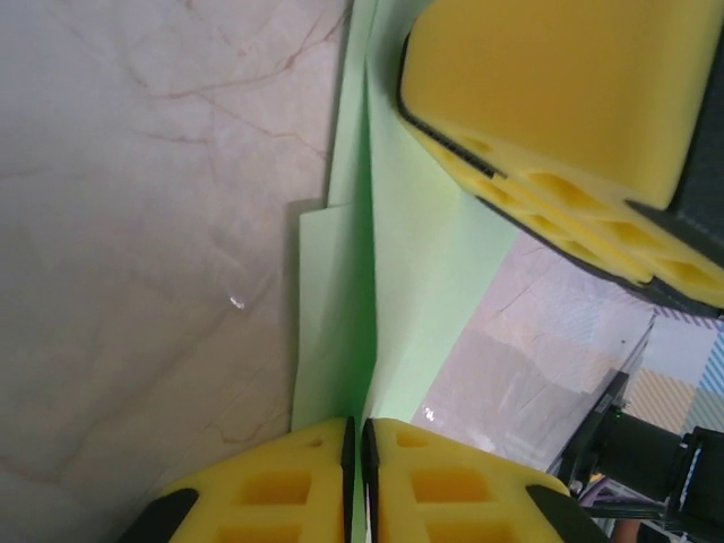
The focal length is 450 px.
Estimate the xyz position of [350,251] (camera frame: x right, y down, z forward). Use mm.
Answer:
(-1, -4, 81)

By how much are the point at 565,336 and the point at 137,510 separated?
8.82 inches

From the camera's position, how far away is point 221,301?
0.063 metres

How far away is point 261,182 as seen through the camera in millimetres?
62

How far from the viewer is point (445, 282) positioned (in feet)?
0.365

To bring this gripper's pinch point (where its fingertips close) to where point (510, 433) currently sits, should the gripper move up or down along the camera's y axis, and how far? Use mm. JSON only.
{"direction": "down", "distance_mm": 40}

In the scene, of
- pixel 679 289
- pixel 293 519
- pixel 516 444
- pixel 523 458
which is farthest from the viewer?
pixel 523 458

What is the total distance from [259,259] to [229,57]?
0.089 feet

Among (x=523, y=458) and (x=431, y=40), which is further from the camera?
(x=523, y=458)

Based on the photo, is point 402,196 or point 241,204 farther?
point 402,196

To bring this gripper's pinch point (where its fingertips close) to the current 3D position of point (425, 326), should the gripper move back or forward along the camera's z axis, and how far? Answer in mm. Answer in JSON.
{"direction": "forward", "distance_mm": 18}

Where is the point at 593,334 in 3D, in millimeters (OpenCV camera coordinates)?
(161, 41, 298)

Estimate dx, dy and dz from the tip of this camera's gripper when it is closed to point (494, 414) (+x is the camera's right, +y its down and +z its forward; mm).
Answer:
(55, 22, 86)

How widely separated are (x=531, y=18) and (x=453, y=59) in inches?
0.42

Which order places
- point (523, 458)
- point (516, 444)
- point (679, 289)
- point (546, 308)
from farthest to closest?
point (523, 458), point (516, 444), point (546, 308), point (679, 289)

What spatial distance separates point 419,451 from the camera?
7.3 centimetres

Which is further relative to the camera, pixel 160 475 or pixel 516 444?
pixel 516 444

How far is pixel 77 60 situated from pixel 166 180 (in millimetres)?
14

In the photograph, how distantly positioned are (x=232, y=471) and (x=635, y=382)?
29.28 inches

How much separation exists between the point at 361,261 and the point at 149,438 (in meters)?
0.045

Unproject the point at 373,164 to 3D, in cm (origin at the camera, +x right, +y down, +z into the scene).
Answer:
(0.3, -1.9, 7.8)

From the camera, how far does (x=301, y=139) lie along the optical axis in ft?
0.215

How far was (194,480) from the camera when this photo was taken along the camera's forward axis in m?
0.065

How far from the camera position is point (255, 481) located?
0.068 meters

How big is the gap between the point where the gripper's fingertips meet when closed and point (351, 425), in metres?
0.011

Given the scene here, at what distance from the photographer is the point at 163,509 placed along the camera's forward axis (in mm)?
58

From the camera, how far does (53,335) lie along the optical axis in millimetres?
48
